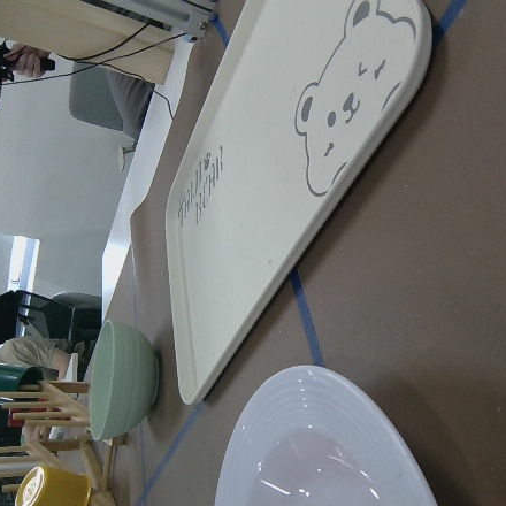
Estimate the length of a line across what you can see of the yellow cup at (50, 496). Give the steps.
Real span: about 8.8 cm
Edges: (20, 489), (86, 505)
Span in the image = sqrt((86 - 20)^2 + (505 - 489)^2) = 68 px
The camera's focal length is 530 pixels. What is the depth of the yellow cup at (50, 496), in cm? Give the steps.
Distance from the camera = focal length * real span / span in the image = 530 * 8.8 / 68 = 68.6 cm
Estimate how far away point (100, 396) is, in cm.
64.2
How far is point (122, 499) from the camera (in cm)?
68.0
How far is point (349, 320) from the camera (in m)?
0.288
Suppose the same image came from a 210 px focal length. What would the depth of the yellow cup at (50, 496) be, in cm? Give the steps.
Distance from the camera = focal length * real span / span in the image = 210 * 8.8 / 68 = 27.2 cm
